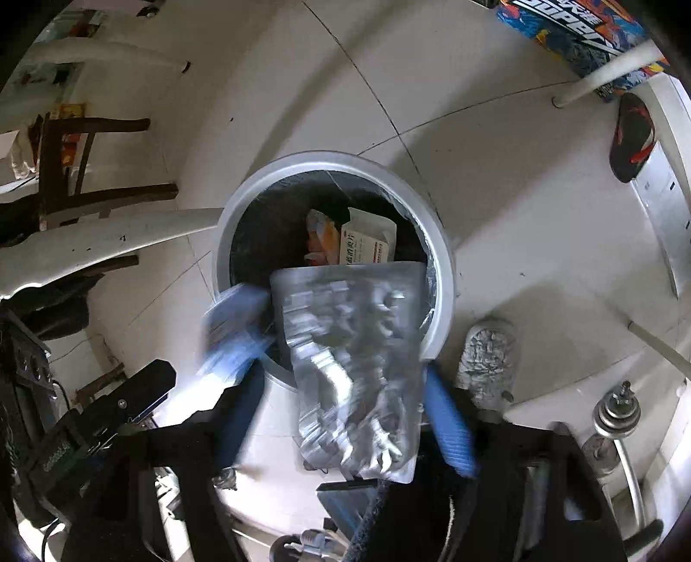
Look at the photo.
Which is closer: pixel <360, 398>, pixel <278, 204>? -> pixel <360, 398>
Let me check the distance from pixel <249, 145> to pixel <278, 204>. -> 35.2 cm
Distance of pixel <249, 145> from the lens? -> 50.3 cm
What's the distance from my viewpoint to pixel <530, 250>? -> 38.1 cm
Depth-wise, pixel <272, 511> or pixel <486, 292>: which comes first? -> pixel <486, 292>
